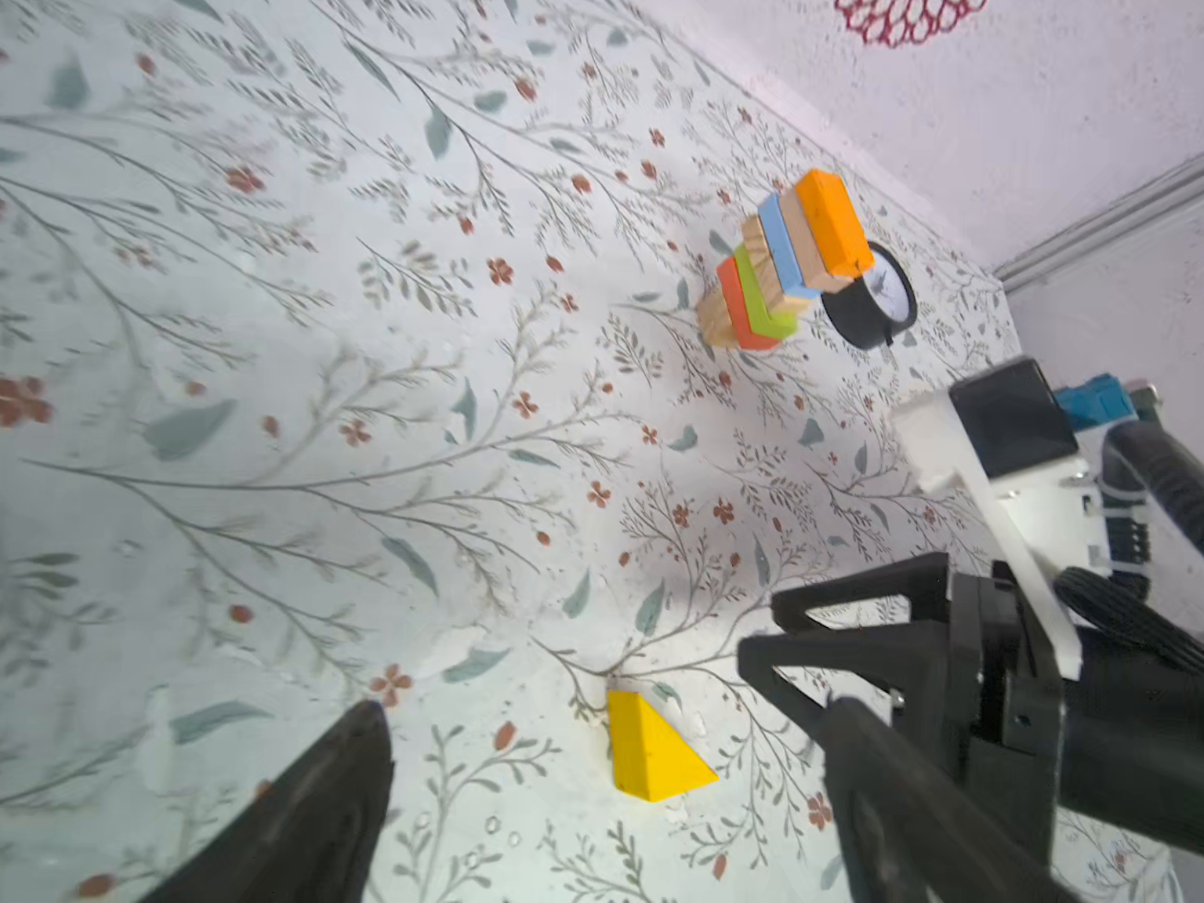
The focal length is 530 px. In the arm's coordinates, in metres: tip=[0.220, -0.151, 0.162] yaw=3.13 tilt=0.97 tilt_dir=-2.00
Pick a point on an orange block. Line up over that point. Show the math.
Orange block: pixel (837, 228)
Where the gripper would land: (412, 694)
Error right in the image ~ 0.175 m
Error up in the image ~ 0.220 m
Image right, in the arm's axes = (cos(yaw), sin(yaw)) = (cos(3.13), sin(3.13)) = (-1.000, 0.012)
Image up, in the arm's axes = (-sin(yaw), cos(yaw)) = (-0.012, -1.000)
Move = error right * image right + error up * image up = 0.175 * (-1.000, 0.012) + 0.220 * (-0.012, -1.000) = (-0.178, -0.218) m
Target = tip + move = (0.220, -0.151) + (-0.178, -0.218) = (0.042, -0.369) m
Distance to move = sqrt((-0.178)**2 + (-0.218)**2) = 0.281 m
Lined up before moving (within 0.02 m)? 0.281 >= 0.02, so no
